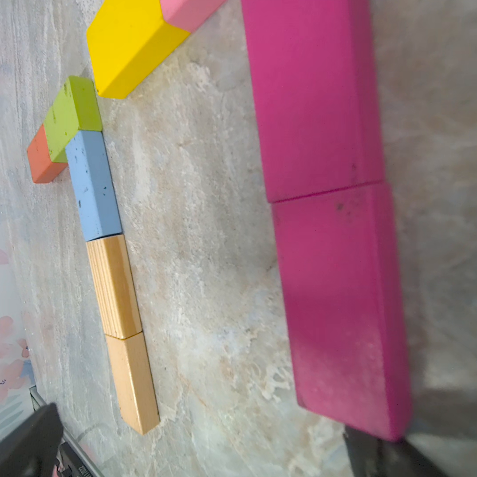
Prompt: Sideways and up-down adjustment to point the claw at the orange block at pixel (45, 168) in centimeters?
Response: left 13.4 cm, up 3.7 cm

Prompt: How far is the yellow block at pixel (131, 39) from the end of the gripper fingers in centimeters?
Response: 14.3 cm

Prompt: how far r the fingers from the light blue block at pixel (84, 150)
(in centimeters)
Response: 15.9 cm

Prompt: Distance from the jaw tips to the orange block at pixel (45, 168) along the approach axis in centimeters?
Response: 18.0 cm

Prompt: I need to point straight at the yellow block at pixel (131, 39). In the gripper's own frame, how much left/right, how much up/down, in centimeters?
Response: left 3.4 cm, up 10.7 cm

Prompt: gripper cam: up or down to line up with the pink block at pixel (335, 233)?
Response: up

